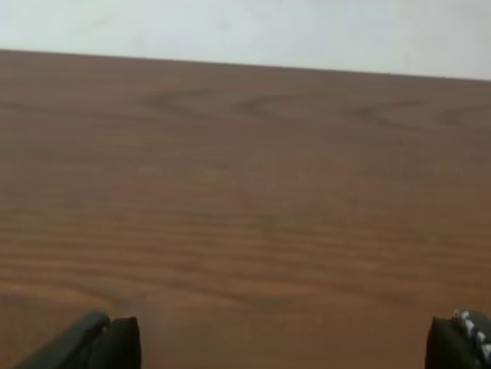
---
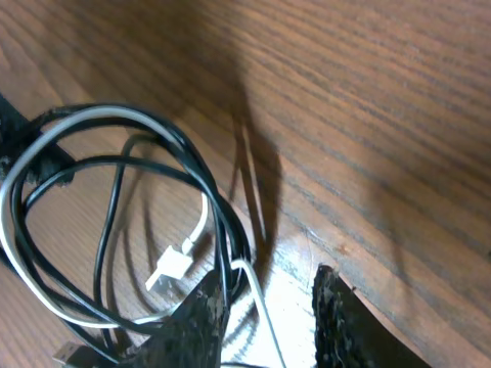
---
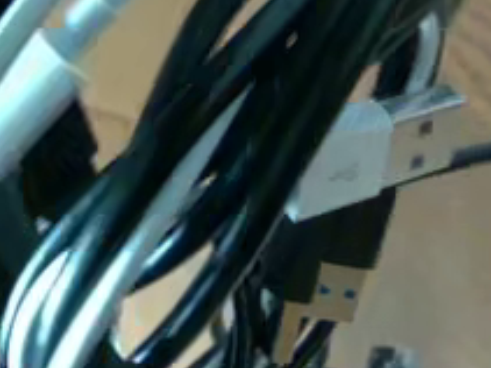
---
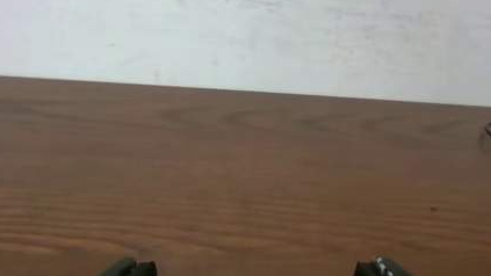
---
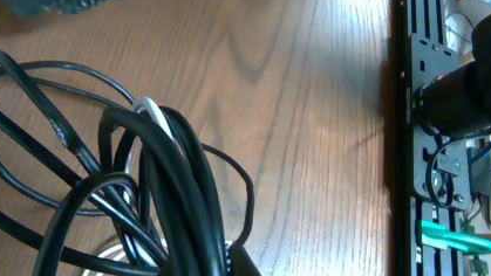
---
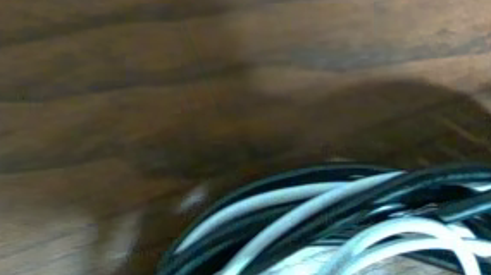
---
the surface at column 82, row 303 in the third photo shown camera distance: 9.2 centimeters
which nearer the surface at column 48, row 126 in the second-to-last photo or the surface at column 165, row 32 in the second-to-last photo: The surface at column 48, row 126 in the second-to-last photo
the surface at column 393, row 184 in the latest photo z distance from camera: 11.6 centimeters
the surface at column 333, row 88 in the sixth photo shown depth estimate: 13.3 centimeters
